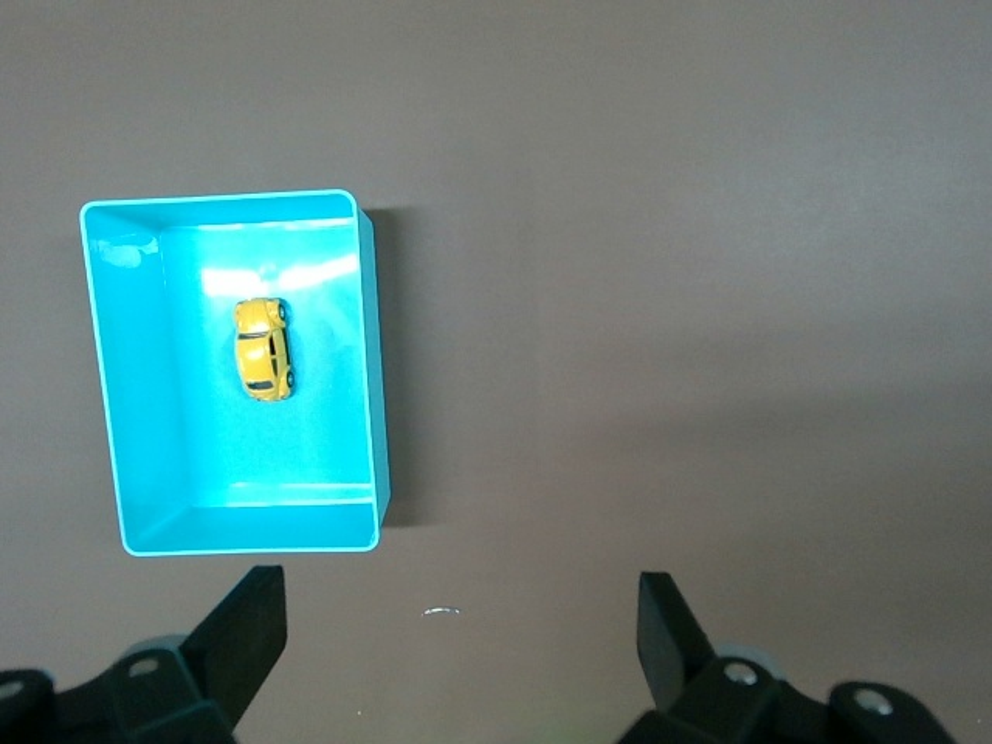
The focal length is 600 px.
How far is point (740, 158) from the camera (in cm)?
59.1
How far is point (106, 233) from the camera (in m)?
0.54
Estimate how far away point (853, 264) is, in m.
0.60
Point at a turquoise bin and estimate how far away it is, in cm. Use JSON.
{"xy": [222, 471], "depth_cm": 64.5}
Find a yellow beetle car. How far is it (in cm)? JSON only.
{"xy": [259, 318], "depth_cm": 59.3}
